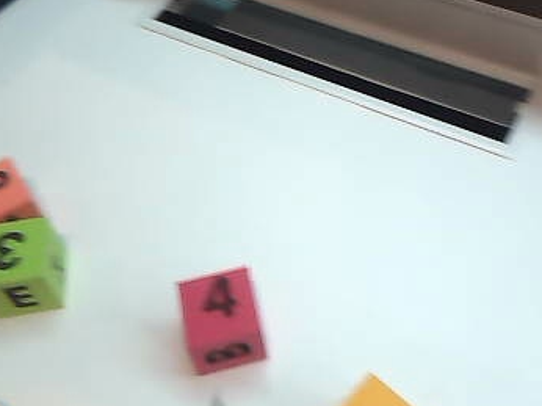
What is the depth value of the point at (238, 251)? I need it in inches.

22.3in

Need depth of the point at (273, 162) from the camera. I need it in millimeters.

612mm

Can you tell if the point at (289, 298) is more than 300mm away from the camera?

yes

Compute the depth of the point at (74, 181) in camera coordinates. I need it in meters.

0.617m

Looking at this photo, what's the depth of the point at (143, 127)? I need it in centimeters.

64.4cm

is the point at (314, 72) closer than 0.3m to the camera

no

